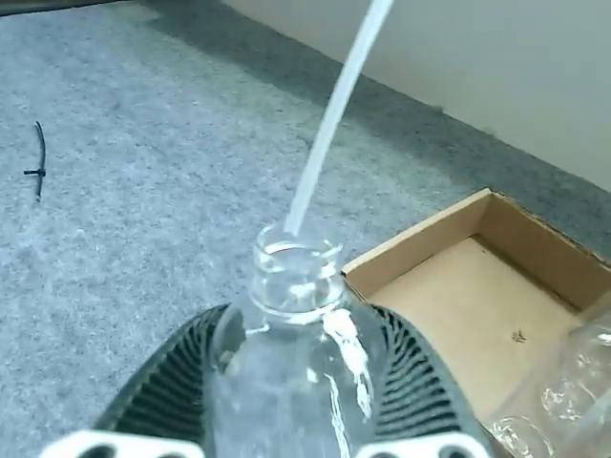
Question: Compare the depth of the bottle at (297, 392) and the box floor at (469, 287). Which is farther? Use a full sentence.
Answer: Between the bottle at (297, 392) and the box floor at (469, 287), the greater distance from the camera belongs to the box floor.

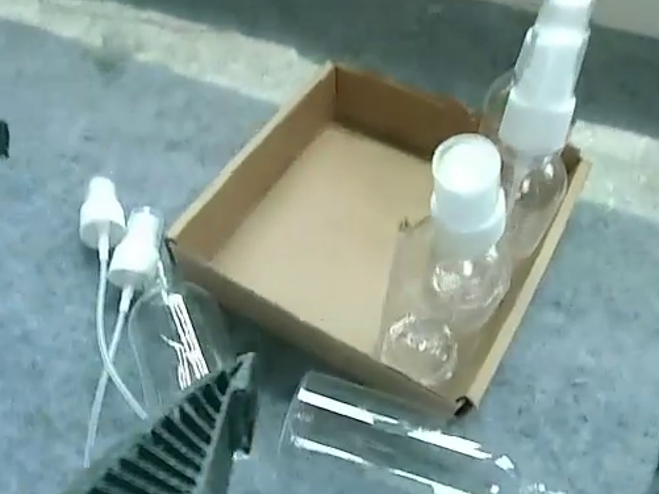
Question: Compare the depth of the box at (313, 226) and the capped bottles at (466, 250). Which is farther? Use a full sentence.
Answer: Between the box at (313, 226) and the capped bottles at (466, 250), the greater distance from the camera belongs to the box.

